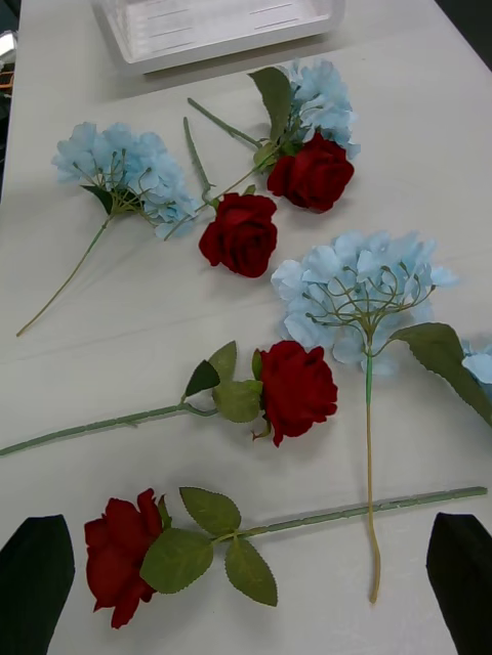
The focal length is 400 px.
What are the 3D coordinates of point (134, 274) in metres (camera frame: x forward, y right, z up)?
(0.488, -0.128, 0.066)

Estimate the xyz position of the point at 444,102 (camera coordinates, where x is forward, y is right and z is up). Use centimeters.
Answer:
(55.4, 28.3, 31.5)

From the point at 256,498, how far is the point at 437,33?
73.0cm

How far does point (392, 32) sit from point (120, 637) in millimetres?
866

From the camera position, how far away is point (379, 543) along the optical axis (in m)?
0.336

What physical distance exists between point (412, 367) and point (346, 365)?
0.064 meters

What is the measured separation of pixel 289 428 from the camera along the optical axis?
1.163 ft

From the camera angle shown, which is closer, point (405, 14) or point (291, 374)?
point (291, 374)

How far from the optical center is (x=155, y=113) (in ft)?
2.036

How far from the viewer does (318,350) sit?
367 millimetres

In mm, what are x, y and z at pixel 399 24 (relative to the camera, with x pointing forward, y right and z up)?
(645, 257, 495)

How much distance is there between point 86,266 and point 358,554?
16.93 inches

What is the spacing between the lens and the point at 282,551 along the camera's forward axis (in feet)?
1.122

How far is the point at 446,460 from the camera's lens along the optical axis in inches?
14.07

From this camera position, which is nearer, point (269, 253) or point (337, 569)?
point (337, 569)

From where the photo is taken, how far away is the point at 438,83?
573 mm

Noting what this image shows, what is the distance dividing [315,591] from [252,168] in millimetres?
485

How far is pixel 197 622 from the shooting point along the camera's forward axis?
327 millimetres

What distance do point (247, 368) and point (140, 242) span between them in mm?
222

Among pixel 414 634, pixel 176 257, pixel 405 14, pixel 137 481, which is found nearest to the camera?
pixel 414 634

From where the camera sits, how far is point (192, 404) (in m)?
0.409

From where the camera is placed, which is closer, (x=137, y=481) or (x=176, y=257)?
(x=137, y=481)

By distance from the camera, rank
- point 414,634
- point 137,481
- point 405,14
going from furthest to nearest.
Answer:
point 405,14 → point 137,481 → point 414,634
